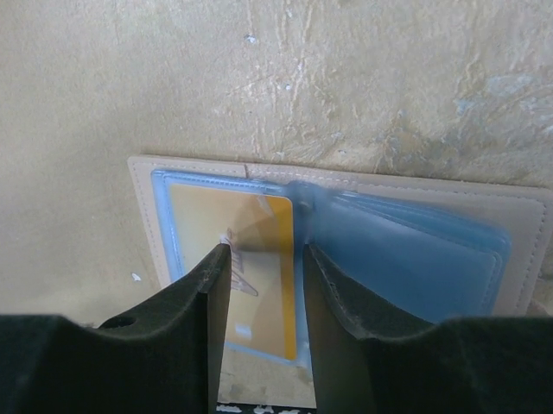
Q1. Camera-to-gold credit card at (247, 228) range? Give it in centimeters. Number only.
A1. 15.9

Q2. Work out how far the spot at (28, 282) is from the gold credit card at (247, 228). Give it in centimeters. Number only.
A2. 19.6

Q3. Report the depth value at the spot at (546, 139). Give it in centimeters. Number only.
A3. 10.7

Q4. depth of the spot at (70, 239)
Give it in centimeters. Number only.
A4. 21.6

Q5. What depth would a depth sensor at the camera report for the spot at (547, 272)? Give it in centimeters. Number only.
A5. 12.2

